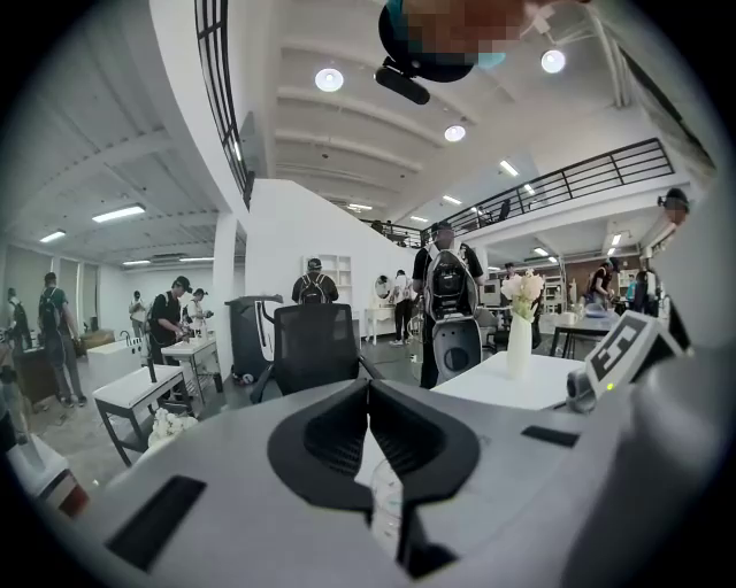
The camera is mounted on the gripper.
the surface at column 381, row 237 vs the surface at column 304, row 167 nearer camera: the surface at column 381, row 237
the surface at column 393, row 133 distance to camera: 4.68 meters
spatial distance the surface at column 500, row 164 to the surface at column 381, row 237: 5.70 meters
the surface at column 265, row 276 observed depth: 3.18 meters
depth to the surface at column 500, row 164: 4.62 meters
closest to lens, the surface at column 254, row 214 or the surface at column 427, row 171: the surface at column 254, row 214
